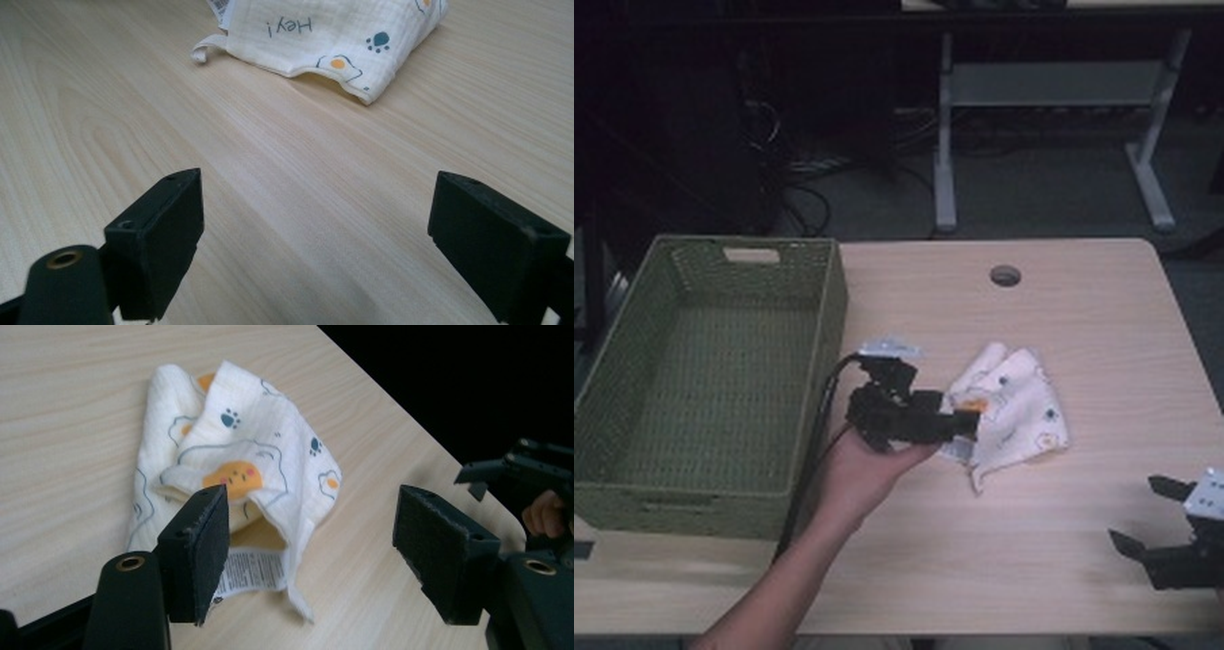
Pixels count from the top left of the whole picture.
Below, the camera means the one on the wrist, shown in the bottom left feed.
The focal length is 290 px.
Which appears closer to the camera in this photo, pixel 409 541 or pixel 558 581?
pixel 558 581

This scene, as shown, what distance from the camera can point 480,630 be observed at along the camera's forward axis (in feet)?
0.824

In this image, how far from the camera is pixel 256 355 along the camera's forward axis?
0.333 meters

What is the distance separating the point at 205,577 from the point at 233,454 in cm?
12.2

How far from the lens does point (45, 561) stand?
0.498 ft

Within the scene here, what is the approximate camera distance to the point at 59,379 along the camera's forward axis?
8.30 inches

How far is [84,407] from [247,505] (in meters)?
0.138

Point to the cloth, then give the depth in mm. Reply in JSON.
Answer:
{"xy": [233, 470], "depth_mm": 173}

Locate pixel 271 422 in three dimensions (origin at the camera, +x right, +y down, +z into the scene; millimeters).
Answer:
(-11, -46, 204)

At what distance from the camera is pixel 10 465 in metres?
0.169

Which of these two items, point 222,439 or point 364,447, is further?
point 364,447

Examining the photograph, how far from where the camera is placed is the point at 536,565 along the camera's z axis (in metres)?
0.064

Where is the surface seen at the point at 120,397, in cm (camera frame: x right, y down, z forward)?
(-12.8, -7.0, 22.5)

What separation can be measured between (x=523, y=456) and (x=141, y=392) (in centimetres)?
33.4

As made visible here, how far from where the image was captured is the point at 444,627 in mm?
237

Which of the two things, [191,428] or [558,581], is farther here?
[191,428]

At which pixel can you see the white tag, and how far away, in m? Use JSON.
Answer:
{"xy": [251, 571], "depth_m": 0.178}

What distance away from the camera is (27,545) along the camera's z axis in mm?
152
